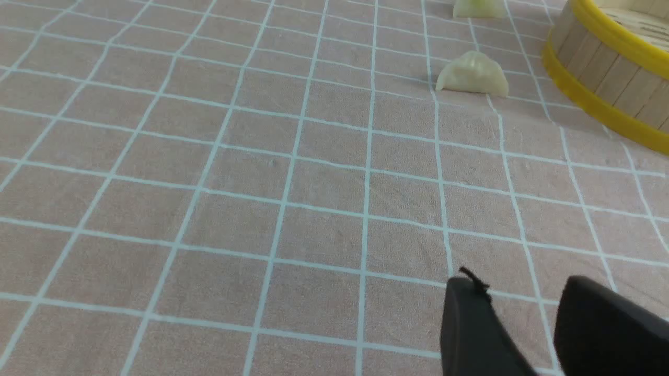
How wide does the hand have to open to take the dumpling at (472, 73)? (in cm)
3.2
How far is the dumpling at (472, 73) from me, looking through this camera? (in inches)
15.1
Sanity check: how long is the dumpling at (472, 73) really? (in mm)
49
